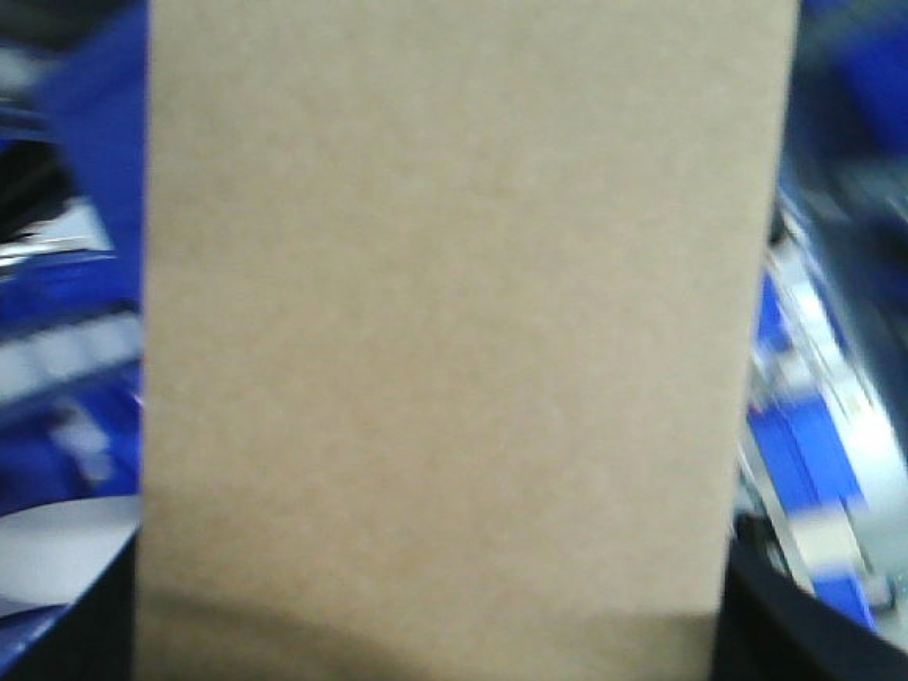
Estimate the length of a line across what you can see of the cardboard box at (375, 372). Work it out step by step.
Actual size ≈ 6.6 cm
Edge pixels: (146, 367), (746, 382)
Size in the image = √((746 − 146)² + (382 − 367)²) = 600 px
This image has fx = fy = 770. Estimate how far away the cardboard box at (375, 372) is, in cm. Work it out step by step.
Distance = focal length × actual size ÷ size in the image = 770 × 6.6 ÷ 600 = 8.5 cm
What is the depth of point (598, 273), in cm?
8.0
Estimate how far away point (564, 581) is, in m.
0.085
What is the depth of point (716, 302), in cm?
8.0
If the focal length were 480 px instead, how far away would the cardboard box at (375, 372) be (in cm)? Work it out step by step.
Distance = focal length × actual size ÷ size in the image = 480 × 6.6 ÷ 600 = 5.3 cm
